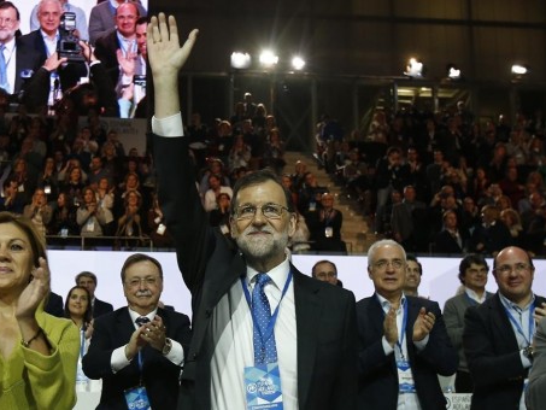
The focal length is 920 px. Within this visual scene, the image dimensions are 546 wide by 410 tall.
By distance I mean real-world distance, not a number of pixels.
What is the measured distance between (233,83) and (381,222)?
1003 cm

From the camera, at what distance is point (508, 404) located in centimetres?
467

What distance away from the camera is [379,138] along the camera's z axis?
17147 millimetres

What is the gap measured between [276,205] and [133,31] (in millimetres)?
14681

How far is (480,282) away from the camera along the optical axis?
22.4 feet

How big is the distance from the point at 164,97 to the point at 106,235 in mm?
7068

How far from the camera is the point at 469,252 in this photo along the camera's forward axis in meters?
10.2

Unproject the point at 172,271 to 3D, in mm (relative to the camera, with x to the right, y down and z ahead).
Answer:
(-945, 633, 8706)

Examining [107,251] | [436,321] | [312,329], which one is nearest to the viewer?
[312,329]

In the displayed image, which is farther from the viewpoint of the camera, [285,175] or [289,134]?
[289,134]

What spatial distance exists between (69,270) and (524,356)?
16.9ft

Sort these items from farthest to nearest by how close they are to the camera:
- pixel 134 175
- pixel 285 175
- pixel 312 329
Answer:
pixel 285 175 > pixel 134 175 > pixel 312 329

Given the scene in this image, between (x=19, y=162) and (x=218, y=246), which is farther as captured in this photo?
(x=19, y=162)

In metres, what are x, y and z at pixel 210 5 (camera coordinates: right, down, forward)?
(-1.53, -4.88, 22.46)

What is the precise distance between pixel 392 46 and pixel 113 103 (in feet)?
28.2

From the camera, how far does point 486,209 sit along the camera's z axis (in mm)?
10905

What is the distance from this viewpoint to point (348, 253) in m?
9.24

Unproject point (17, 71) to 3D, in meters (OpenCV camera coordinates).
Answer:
(-4.62, -2.41, 16.80)

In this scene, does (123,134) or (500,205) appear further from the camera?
(123,134)

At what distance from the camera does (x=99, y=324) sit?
470 centimetres

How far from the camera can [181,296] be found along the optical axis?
8.64 metres

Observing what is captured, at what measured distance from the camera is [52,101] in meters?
16.6

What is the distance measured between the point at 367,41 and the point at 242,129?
26.2ft
